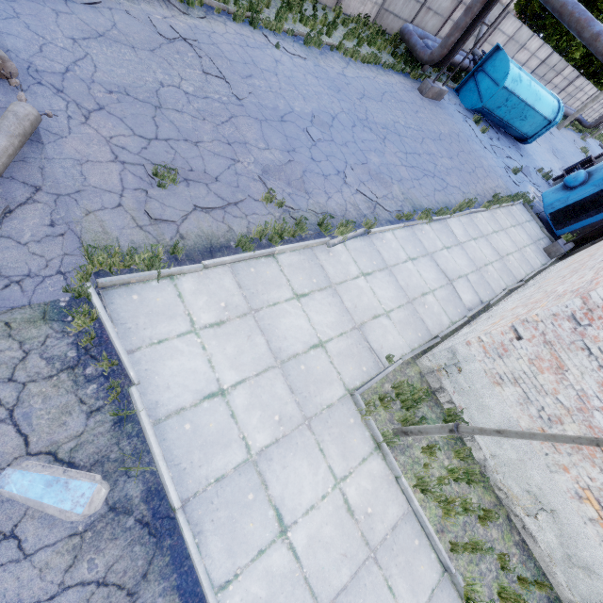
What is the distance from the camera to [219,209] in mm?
5895

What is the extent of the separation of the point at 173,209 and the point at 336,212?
3.94m

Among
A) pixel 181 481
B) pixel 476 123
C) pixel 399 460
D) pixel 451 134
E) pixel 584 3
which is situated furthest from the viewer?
pixel 584 3

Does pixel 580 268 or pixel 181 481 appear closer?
pixel 181 481

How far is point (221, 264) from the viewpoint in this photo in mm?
5320

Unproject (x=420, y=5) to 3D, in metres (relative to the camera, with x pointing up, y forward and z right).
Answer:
(16.86, 17.16, 6.78)

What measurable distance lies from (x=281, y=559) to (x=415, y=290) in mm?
6104

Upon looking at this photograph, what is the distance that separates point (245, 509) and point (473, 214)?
1219 cm

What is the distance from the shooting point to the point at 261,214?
637 centimetres

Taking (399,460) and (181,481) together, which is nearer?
(181,481)

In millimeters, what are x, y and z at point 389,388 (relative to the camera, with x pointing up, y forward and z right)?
(-1684, 5824, 1702)

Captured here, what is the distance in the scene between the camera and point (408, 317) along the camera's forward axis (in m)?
7.05

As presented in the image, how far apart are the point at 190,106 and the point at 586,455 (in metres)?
9.91

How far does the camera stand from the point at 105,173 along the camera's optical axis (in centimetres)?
511

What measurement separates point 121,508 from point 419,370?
5.53 metres

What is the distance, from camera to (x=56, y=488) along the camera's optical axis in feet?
9.14

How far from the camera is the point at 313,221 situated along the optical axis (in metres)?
7.00

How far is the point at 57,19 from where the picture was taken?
6211 mm

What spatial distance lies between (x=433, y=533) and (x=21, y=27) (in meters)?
11.5

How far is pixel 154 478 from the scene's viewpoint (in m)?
3.58

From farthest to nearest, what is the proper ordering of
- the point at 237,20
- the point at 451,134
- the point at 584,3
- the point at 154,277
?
1. the point at 584,3
2. the point at 451,134
3. the point at 237,20
4. the point at 154,277

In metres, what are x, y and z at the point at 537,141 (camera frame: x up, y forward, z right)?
(12.70, 23.97, 18.76)

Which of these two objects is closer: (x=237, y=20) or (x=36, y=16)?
(x=36, y=16)
